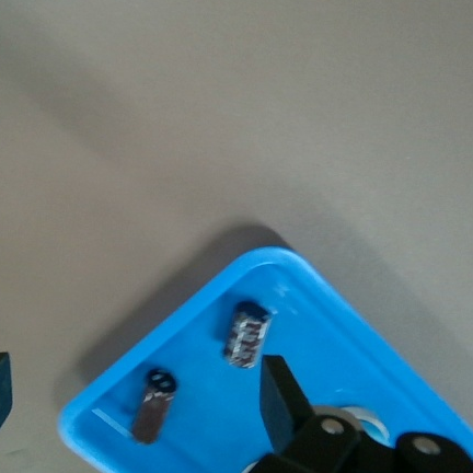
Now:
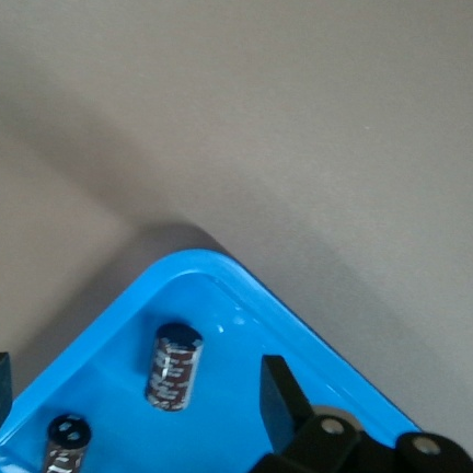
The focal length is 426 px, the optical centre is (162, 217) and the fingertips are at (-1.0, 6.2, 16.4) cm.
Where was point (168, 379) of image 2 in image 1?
[243, 343]
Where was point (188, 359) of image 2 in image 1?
[259, 329]
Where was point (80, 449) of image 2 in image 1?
[170, 394]
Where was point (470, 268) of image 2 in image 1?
out of view
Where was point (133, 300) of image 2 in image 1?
[218, 285]
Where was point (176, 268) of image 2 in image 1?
[255, 261]
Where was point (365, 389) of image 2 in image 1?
[397, 359]
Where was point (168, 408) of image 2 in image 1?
[240, 366]
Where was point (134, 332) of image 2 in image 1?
[216, 307]
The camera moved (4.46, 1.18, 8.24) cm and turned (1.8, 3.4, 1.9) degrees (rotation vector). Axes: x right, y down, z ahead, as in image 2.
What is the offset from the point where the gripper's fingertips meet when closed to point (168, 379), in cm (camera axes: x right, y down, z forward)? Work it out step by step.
In image 1: (243, 343)
Lens distortion: small
Corrected for the turn = (243, 343) rotated by (-1.8, -3.4, -1.9) degrees = (222, 354)
Shift in x = 222 − 168 = 54 px
Pixels from centre = 222 − 162 = 60 px
Depth = (focal length × move right − pixels from centre × move ahead) / shift = (426 × 4.46 − 60 × 8.24) / 54 = (1899.96 − 494.4) / 54 = 1405.56 / 54 = 26.0 cm
Right of the camera = (x − centre x) × depth / focal length = (168 − 162) × 26.0 / 426 = 0.4 cm
Down from the camera = (y − centre y) × depth / focal length = (379 − 217) × 26.0 / 426 = 9.9 cm
From the fingertips = (right, down, depth) − fingertips = (0.4, 9.9, 26.0) − (-1.0, 6.2, 16.4) = (1.4, 3.7, 9.6) cm
Between the fingers? no
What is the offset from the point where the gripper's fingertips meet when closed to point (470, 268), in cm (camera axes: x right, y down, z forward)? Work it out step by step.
In image 1: out of view, so can't triangulate
Depth ≈ 27.3 cm
Right of the camera ≈ 20.0 cm
Down from the camera ≈ 3.4 cm
From the fingertips = (right, down, depth) − fingertips = (20.0, 3.4, 27.3) − (-1.0, 6.2, 16.4) = (21.0, -2.8, 10.9) cm
Between the fingers? no
